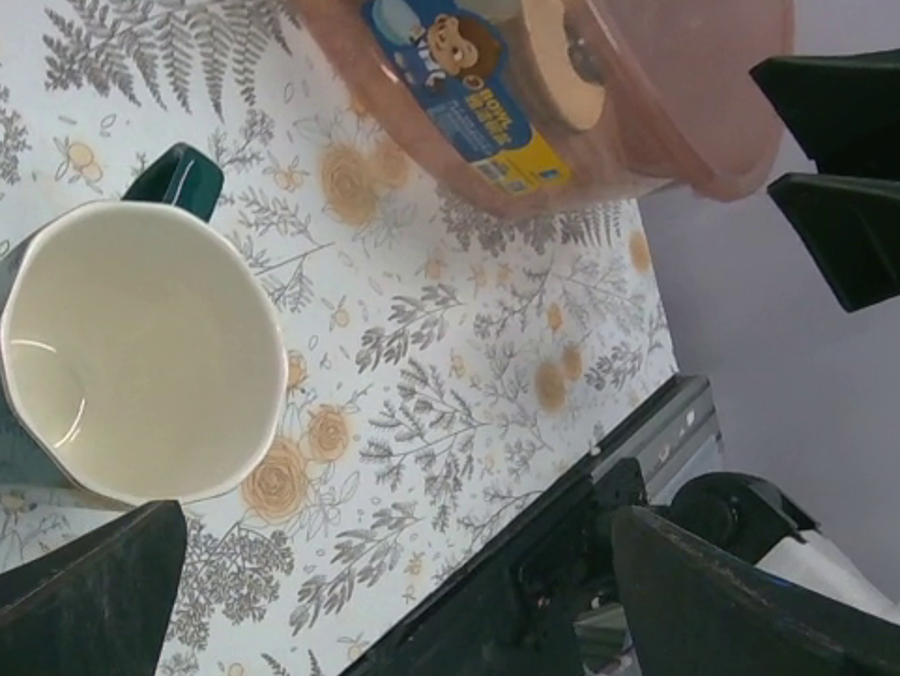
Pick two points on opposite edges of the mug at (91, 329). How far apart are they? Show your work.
Real size ≈ 7.7 cm
Opposite edges: (33, 235), (195, 498)
Apparent size = √((195 - 33)² + (498 - 235)²) = 309 px
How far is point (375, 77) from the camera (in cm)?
38.6
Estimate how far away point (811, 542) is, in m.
0.45
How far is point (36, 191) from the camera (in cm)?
28.5
